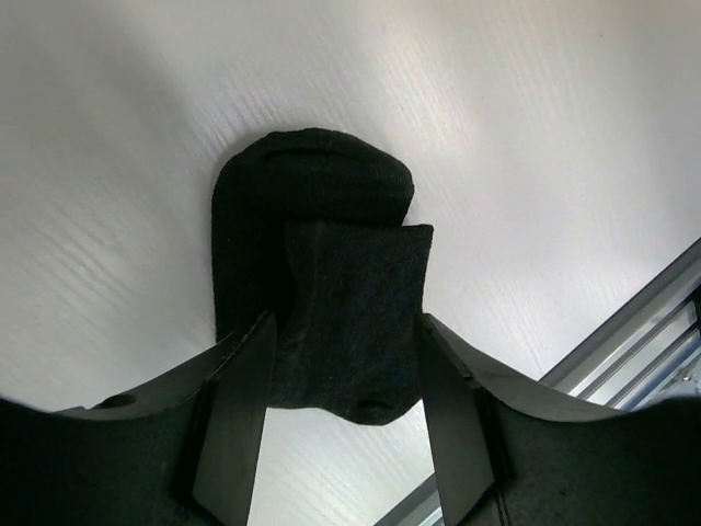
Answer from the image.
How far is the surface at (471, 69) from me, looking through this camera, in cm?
Close to 20.1 centimeters.
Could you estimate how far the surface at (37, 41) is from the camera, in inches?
The depth is 5.5 inches.
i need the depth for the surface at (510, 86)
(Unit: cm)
I'd say 21.2 centimeters.
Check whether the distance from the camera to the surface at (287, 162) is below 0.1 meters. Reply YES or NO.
NO.
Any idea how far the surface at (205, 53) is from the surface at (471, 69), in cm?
They're about 12.0 centimeters apart.
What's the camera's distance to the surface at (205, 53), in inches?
Estimated at 6.3 inches.
